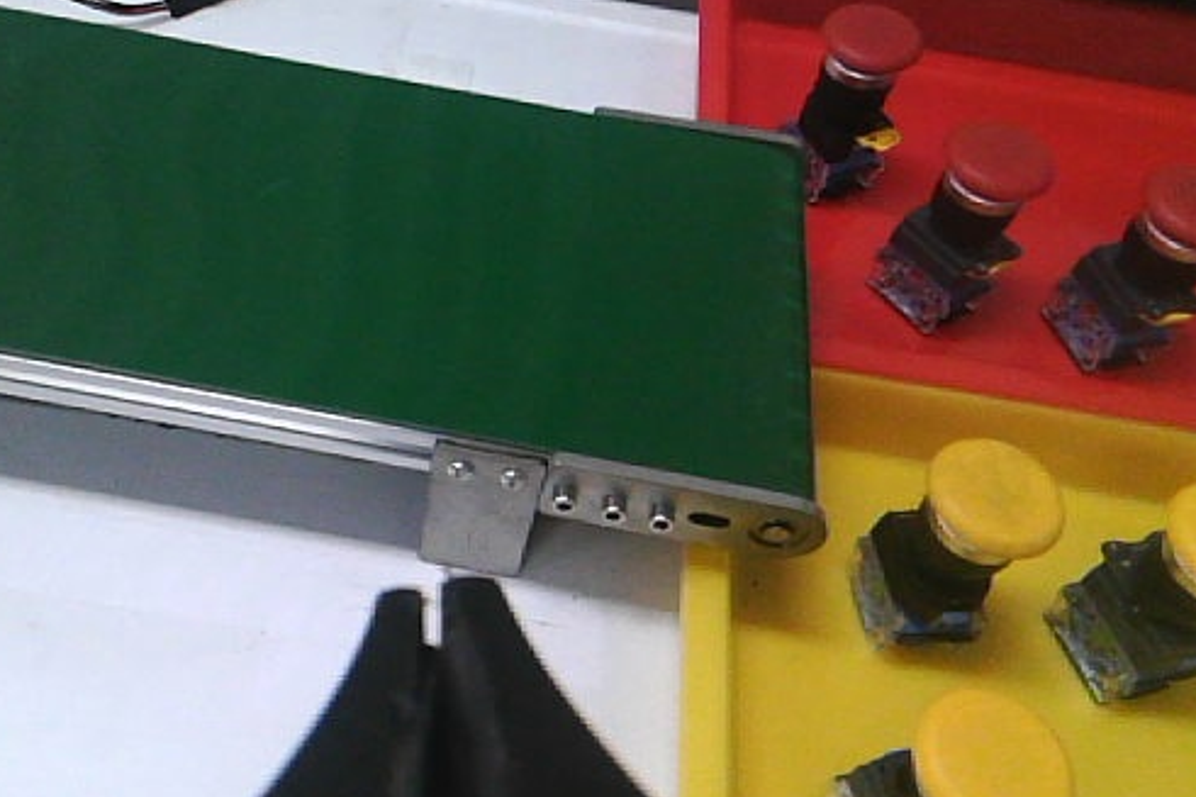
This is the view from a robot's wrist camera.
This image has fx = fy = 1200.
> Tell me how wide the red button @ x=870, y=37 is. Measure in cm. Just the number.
3.6
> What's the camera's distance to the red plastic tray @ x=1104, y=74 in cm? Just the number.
58.0
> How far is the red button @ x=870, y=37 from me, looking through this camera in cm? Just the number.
46.2
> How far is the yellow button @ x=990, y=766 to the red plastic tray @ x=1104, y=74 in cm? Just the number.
41.7
